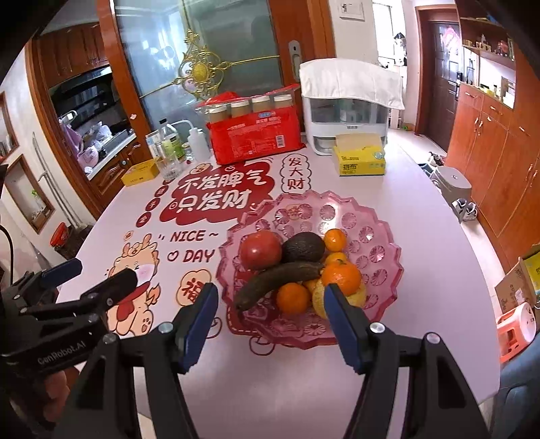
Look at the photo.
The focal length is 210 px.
**In the camera image, the red-orange round fruit at pixel (261, 247) is absent from which side of the large orange at pixel (344, 273): right or left?**
Right.

**Which direction, right or left in the image, do you nudge the red-orange round fruit at pixel (261, 247) to move it nearer the large orange at pixel (344, 273)?**
Right.

